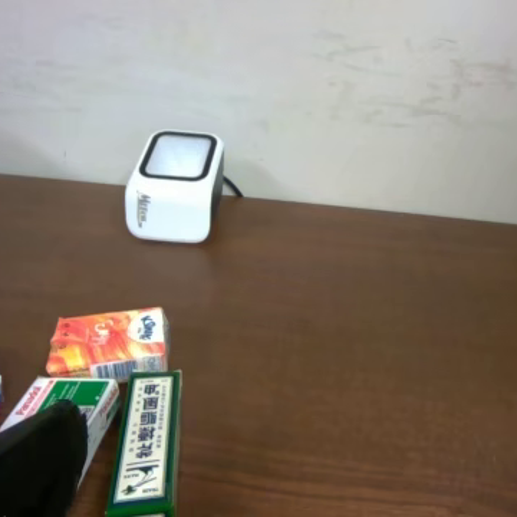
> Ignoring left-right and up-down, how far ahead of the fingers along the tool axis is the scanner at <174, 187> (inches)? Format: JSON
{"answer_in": 15.6}
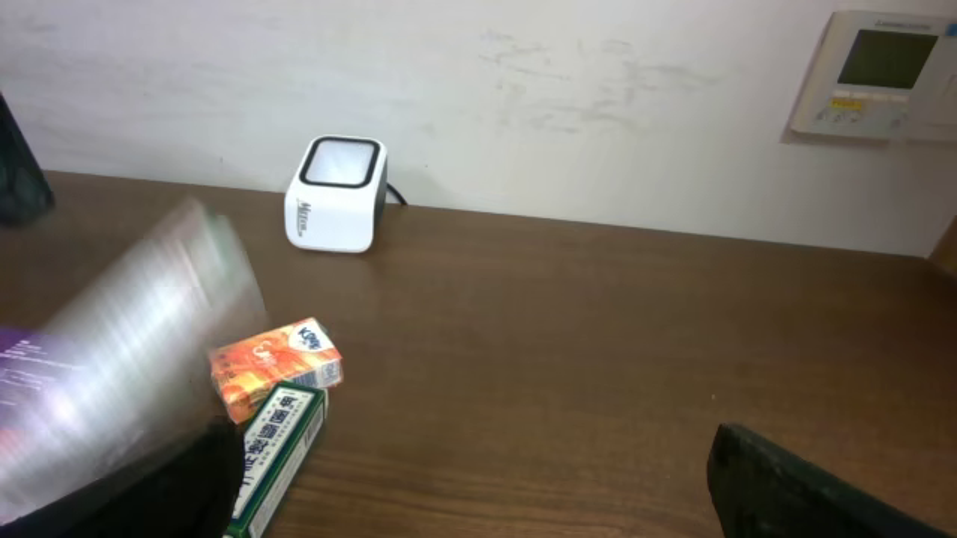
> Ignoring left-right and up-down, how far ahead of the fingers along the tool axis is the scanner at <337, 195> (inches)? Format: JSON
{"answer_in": 15.6}
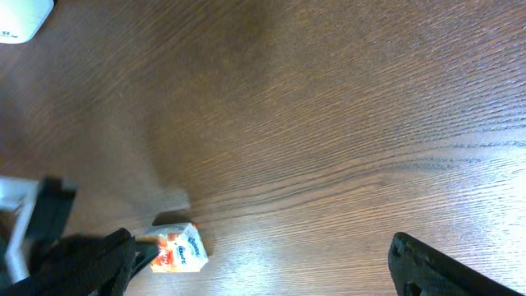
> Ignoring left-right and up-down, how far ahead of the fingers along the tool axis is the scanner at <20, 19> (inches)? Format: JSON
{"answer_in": 8.6}
